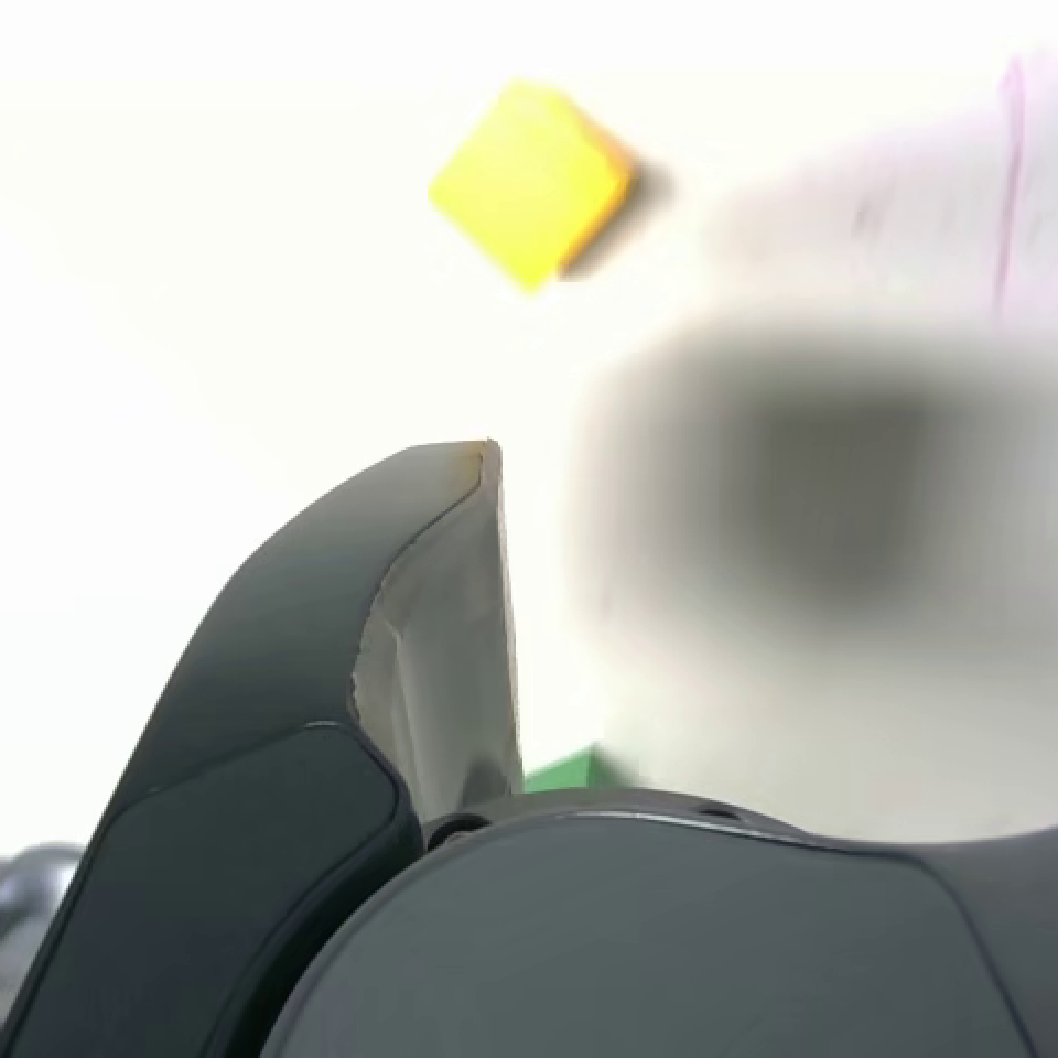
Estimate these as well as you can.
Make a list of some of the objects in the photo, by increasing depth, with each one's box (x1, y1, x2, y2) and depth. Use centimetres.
- yellow block: [430, 84, 635, 291], 23.3 cm
- green block: [525, 747, 628, 794], 34.0 cm

